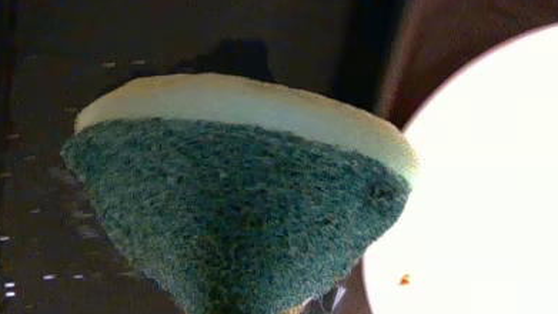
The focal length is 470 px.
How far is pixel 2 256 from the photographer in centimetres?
21.2

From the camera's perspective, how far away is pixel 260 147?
0.228ft

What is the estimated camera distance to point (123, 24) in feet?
0.654

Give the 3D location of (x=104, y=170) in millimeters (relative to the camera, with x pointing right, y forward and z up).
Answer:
(-30, 76, -2)

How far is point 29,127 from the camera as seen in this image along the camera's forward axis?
0.203 meters

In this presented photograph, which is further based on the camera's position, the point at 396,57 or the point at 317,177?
the point at 396,57

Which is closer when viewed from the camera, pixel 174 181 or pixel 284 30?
pixel 174 181

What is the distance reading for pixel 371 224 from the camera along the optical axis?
0.077 metres

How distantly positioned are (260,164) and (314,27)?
0.149 meters

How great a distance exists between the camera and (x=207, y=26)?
20.3cm

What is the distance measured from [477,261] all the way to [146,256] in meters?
0.201

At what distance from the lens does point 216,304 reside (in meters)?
0.076

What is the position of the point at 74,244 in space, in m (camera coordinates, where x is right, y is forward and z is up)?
(-0.099, 0.215, -0.042)

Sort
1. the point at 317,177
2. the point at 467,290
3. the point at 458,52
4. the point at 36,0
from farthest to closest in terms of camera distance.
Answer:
1. the point at 467,290
2. the point at 458,52
3. the point at 36,0
4. the point at 317,177

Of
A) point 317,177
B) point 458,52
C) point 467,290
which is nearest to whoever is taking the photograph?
point 317,177

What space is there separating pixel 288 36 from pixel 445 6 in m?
0.070

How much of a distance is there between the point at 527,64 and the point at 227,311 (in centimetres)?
19.2

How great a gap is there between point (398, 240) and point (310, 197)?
0.170 m

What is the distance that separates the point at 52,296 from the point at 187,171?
189mm

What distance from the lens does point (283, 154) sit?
0.229 ft

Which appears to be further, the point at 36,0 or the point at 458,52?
the point at 458,52

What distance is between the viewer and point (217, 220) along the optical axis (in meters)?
0.073

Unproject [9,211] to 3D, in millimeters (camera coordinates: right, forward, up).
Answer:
(-128, 209, -26)
